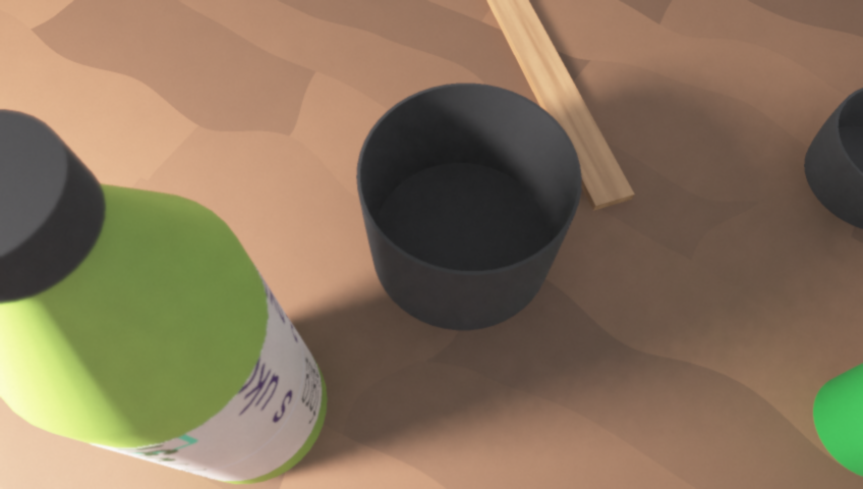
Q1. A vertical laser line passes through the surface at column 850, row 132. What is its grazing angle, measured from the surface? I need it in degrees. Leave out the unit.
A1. 90

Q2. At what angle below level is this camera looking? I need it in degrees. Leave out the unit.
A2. 64

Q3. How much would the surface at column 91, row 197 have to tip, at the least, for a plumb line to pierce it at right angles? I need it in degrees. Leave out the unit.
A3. 90

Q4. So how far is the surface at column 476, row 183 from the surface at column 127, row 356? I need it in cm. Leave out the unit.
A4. 19.4

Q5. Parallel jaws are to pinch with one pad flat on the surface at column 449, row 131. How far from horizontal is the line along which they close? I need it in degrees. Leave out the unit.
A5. 0

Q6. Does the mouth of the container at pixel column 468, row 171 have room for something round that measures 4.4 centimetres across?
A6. yep

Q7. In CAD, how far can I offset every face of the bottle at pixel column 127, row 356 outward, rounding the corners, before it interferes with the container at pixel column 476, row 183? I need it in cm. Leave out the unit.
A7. 4.2

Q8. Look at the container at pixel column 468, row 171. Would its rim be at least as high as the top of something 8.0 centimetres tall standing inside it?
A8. nope

